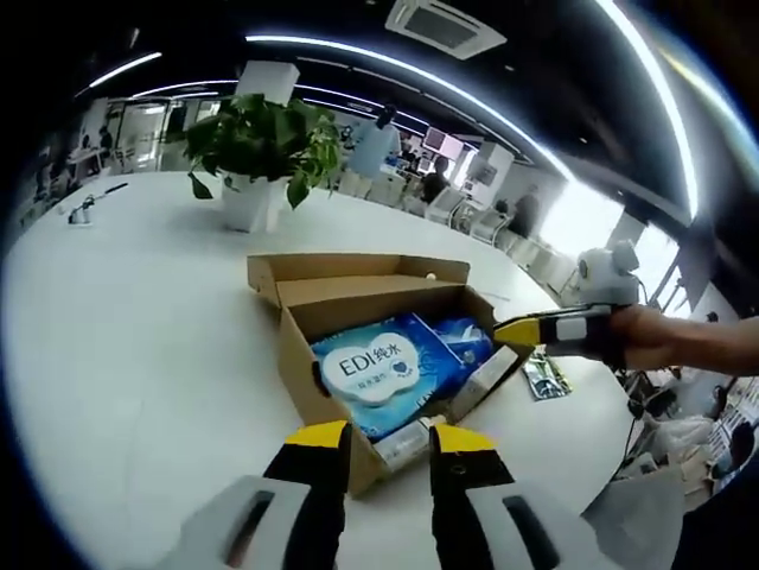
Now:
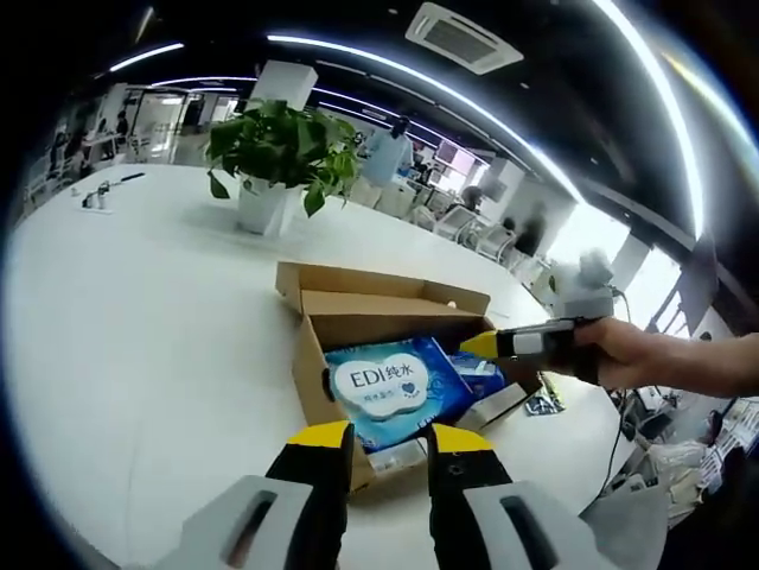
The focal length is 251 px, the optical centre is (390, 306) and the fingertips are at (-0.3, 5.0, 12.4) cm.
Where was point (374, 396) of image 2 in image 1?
[367, 382]
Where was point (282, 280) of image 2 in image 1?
[255, 274]
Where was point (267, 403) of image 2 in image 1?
[253, 397]
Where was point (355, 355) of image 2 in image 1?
[339, 342]
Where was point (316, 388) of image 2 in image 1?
[306, 382]
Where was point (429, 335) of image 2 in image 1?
[410, 311]
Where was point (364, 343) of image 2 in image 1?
[347, 328]
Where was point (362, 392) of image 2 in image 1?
[354, 380]
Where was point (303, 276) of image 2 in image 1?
[275, 267]
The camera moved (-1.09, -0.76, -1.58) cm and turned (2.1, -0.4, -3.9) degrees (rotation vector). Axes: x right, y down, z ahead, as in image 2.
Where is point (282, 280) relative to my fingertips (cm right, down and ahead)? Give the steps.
Same point in image 1: (255, 274)
Lens distortion: too large to triangulate
Depth by eye ≈ 30.3 cm
Right of the camera ≈ -13.9 cm
Down from the camera ≈ -3.4 cm
From the fingertips = (right, down, depth) − fingertips = (-13.9, -3.4, 30.3) − (-0.3, 5.0, 12.4) = (-13.6, -8.4, 17.9) cm
Between the fingers? no
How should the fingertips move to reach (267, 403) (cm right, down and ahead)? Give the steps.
Same point in image 1: (253, 397)
Lens distortion: too large to triangulate
Depth by eye ≈ 22.1 cm
Right of the camera ≈ -12.6 cm
Down from the camera ≈ 9.8 cm
From the fingertips = (right, down, depth) − fingertips = (-12.6, 9.8, 22.1) − (-0.3, 5.0, 12.4) = (-12.3, 4.8, 9.7) cm
Between the fingers? no
